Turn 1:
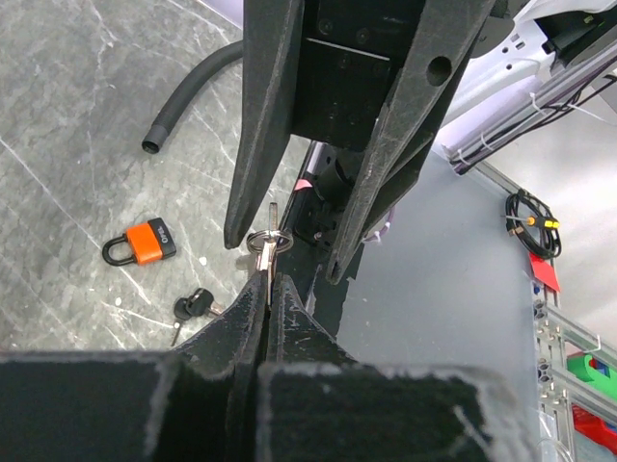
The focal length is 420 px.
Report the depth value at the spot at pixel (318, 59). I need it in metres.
0.176
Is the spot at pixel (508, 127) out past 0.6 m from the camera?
Yes.
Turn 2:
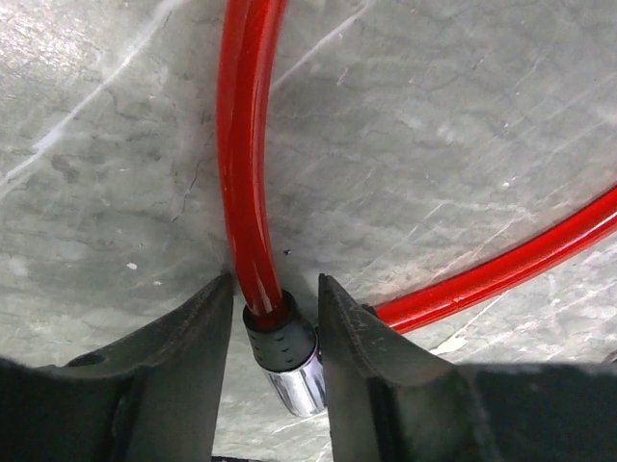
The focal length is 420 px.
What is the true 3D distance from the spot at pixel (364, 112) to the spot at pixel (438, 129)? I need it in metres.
0.026
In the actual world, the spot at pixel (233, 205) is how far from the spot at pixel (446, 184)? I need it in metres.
0.073
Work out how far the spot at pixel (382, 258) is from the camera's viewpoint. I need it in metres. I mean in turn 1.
0.641
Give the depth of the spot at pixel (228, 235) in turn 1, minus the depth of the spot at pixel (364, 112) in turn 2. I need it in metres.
0.031
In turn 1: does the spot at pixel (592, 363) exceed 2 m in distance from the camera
No.
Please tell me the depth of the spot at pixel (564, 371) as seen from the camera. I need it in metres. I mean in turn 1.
0.728
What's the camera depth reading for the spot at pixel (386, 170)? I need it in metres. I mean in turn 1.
0.147
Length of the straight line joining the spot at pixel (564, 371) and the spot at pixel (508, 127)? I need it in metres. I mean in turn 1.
0.438
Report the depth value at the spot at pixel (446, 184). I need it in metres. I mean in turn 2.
0.143
